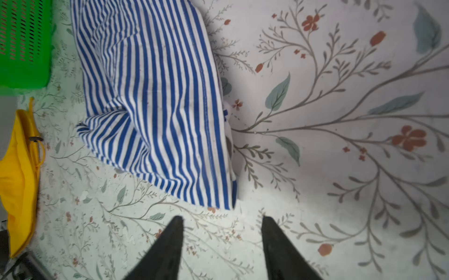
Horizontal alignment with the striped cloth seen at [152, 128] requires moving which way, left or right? Left
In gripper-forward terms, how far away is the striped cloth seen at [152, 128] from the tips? About 92 millimeters
